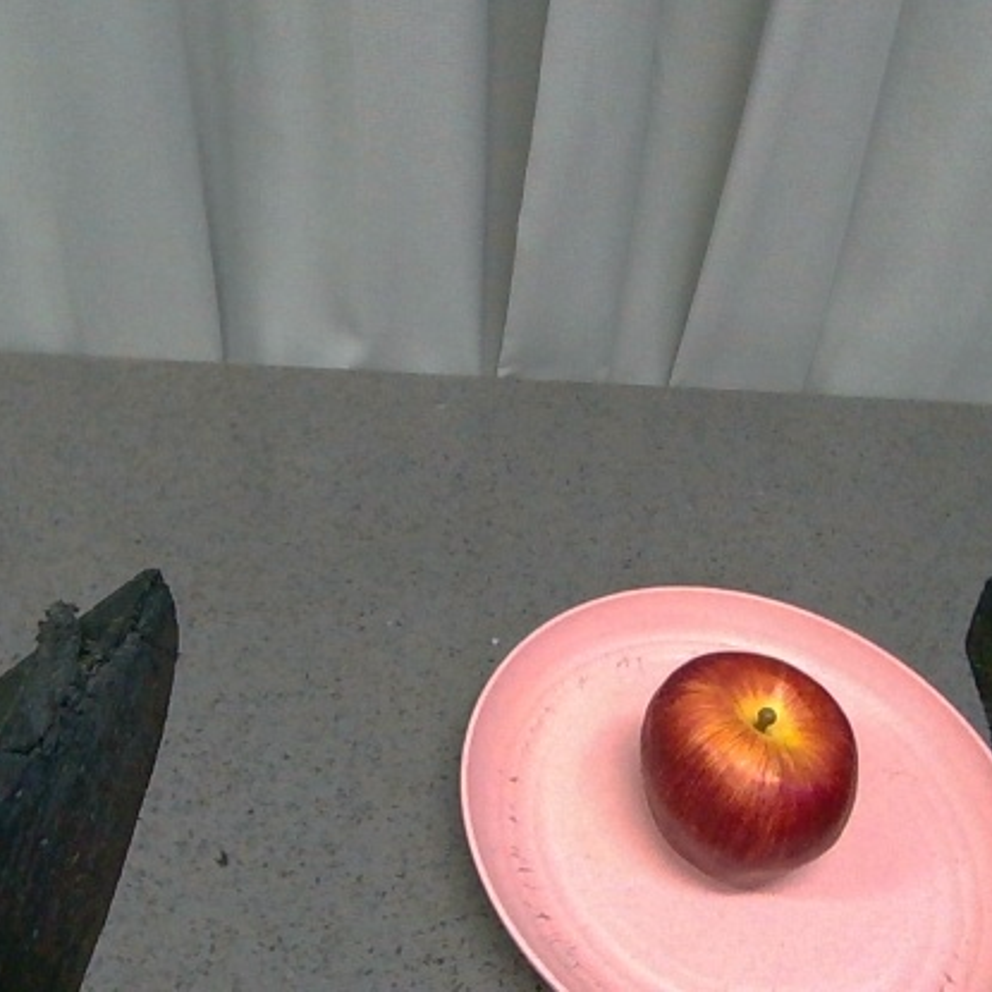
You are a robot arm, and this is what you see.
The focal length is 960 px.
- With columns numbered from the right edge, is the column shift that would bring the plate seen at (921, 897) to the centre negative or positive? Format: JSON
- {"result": "positive"}
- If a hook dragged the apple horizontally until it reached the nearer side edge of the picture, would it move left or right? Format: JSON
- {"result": "right"}
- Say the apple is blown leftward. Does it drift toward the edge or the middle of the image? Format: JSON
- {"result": "the middle"}
